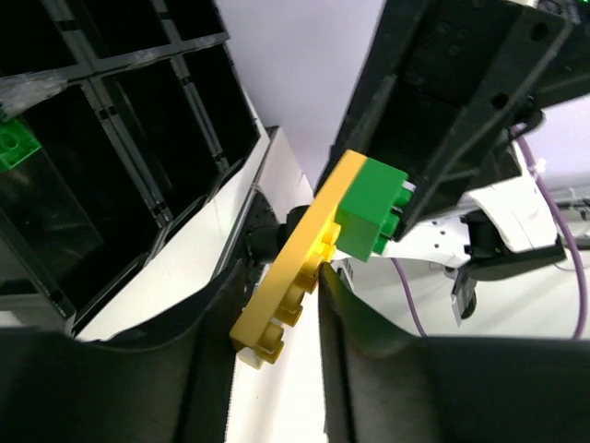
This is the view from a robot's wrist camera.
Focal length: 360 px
Prompt: gripper aperture needed for the green lego near (365, 217) (m)? Leave out the unit.
Response: 0.025

Prompt: Can you tell how far the yellow lego plate is from the camera (m)? Leave out the unit.
Response: 0.117

Prompt: What's the distance to the green lego near (365, 217) from the camera position (m)? Leave out the unit.
Response: 0.140

Prompt: The yellow lego plate near (273, 306) from the green lego near (365, 217), distance (m)? Leave out the unit.
Response: 0.051

Prompt: What's the end-to-end length of the green lego near (365, 217) (m)? Leave out the unit.
Response: 0.041

